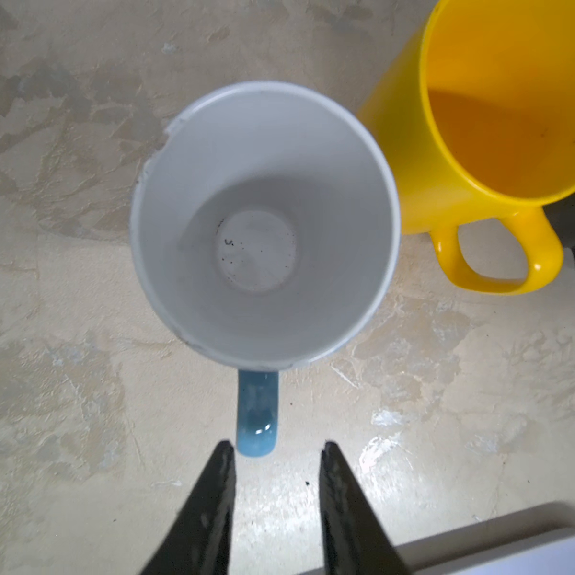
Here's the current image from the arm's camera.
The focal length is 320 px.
- need to line up on the blue handle seen at 258,384, how much each way
- You'd go 0.009 meters left and 0.007 meters up.
- how far forward must the claw go to be level with the blue handle seen at 258,384
- 0.022 meters ahead.
